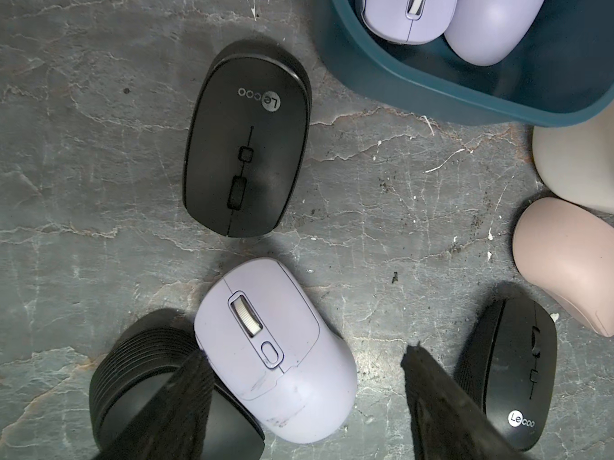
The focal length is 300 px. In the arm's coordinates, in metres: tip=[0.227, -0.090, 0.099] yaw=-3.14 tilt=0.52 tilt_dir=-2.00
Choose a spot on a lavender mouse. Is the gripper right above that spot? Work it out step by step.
Lavender mouse: pixel (275, 353)
Where the gripper would land: (281, 306)
Gap right in the image: about -0.003 m
Gap up in the image: about -0.021 m
Image right, in the arm's axes = (cos(yaw), sin(yaw)) = (cos(-3.14), sin(-3.14)) = (-1.000, -0.002)
Image up, in the arm's axes = (-sin(yaw), cos(yaw)) = (0.002, -1.000)
Move = gap right * image right + gap up * image up = -0.003 * (-1.000, -0.002) + (-0.021) * (0.002, -1.000) = (0.003, 0.021) m
New position = tip + move = (0.227, -0.090) + (0.003, 0.021) = (0.230, -0.069) m
Distance to move = sqrt(0.003^2 + 0.021^2) = 0.021 m
Lined up (within 0.02 m)? 0.021 >= 0.02, so no
